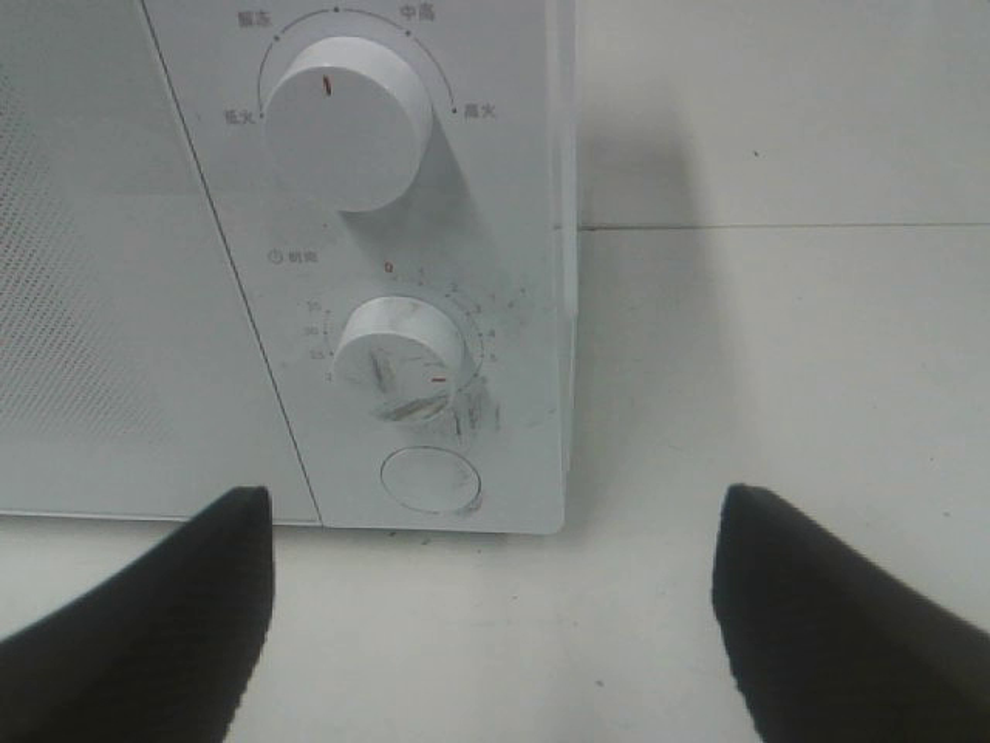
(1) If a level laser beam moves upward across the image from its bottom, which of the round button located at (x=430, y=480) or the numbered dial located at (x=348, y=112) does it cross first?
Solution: the round button
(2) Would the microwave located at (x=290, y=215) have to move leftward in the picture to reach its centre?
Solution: no
